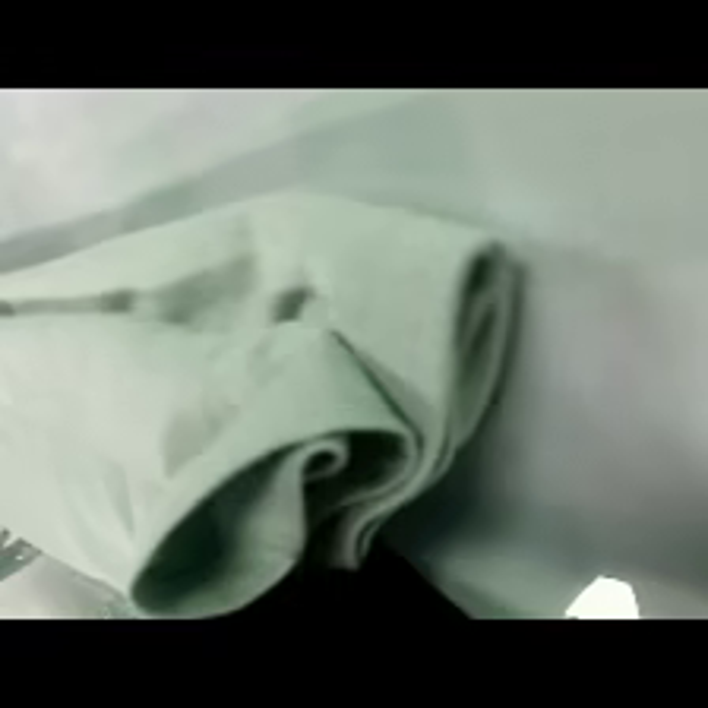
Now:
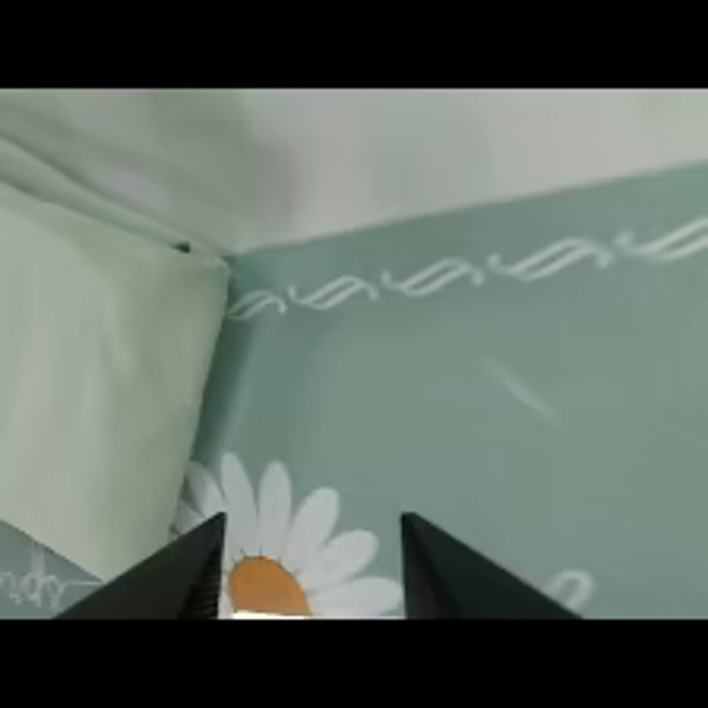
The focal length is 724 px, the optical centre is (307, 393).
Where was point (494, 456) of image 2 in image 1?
out of view
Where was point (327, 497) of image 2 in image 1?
out of view
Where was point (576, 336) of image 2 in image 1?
out of view
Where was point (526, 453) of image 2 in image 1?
out of view
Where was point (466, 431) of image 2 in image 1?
out of view
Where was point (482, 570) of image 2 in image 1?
on the gripper
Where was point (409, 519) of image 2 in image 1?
on the gripper
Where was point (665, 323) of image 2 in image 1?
out of view
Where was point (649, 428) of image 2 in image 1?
out of view
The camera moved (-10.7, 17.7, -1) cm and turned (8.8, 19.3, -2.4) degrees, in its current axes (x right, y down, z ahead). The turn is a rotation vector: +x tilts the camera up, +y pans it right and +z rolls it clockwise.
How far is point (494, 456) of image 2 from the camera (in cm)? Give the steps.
Match in image 1: out of view, so can't triangulate
Depth by eye ≈ 22.8 cm
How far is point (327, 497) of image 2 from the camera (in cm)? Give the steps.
Match in image 1: out of view, so can't triangulate
Depth by eye ≈ 26.6 cm
